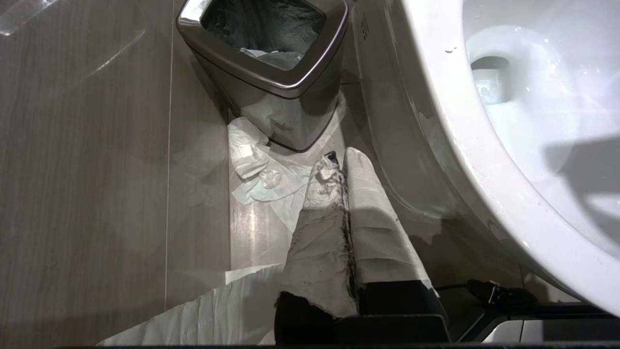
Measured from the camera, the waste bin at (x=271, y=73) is 18.2 inches away.
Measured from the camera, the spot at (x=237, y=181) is 27.6 inches away.
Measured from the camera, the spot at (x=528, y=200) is 11.1 inches away.
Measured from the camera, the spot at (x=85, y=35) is 11.7 inches away.
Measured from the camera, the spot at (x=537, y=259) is 10.5 inches away.
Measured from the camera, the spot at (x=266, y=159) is 27.5 inches away.
